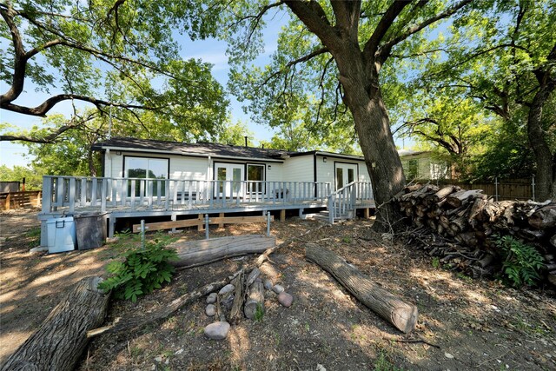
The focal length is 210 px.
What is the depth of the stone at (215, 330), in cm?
220.7
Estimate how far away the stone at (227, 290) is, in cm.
279.3
